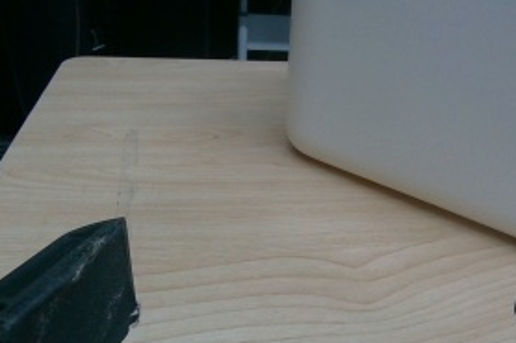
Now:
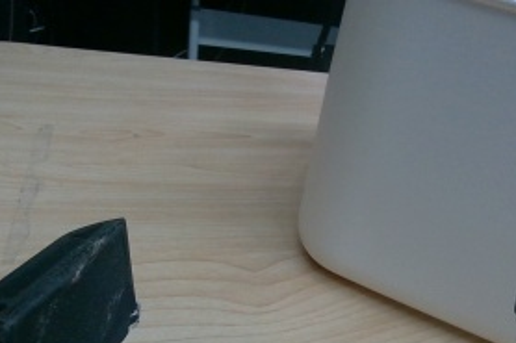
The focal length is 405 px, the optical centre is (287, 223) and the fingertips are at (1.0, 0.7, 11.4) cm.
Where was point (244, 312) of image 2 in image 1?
[351, 309]
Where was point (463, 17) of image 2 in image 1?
out of view
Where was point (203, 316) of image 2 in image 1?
[310, 314]
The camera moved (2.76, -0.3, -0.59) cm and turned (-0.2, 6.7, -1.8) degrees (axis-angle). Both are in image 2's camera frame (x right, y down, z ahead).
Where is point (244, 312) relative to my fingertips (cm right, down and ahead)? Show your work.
Match in image 1: (351, 309)
Lens distortion: small
Corrected for the turn = (351, 309) rotated by (0.2, -6.7, 1.8) degrees = (300, 308)
Shift in x = 300 - 244 = 56 px
Pixels from centre = 300 - 287 = 13 px
Depth = (focal length · move right - pixels from centre · move ahead) / shift = (405 · 2.76 - 13 · (-0.59)) / 56 = (1117.8 - (-7.67)) / 56 = 1125.47 / 56 = 20.1 cm
Right of the camera = (x - centre x) · depth / focal length = (244 - 287) · 20.1 / 405 = -2.1 cm
Down from the camera = (y - centre y) · depth / focal length = (312 - 223) · 20.1 / 405 = 4.4 cm
Offset = (right, down, depth) - fingertips = (-2.1, 4.4, 20.1) - (1.0, 0.7, 11.4) = (-3.1, 3.7, 8.7) cm
Between the fingers? no
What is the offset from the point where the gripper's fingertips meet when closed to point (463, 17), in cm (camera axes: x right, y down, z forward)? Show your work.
Match in image 1: out of view, so can't triangulate
Depth ≈ 14.6 cm
Right of the camera = (x - centre x) · depth / focal length = (463 - 287) · 14.6 / 405 = 6.3 cm
Down from the camera = (y - centre y) · depth / focal length = (17 - 223) · 14.6 / 405 = -7.4 cm
Offset = (right, down, depth) - fingertips = (6.3, -7.4, 14.6) - (1.0, 0.7, 11.4) = (5.3, -8.1, 3.2) cm
Between the fingers? no
